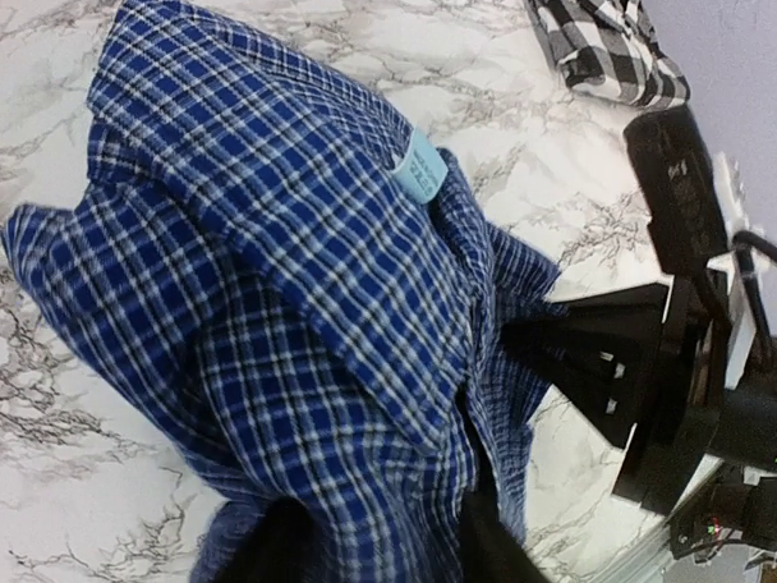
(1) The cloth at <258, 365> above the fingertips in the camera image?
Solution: yes
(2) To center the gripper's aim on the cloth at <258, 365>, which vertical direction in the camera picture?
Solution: up
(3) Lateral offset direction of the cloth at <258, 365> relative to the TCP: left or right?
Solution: left
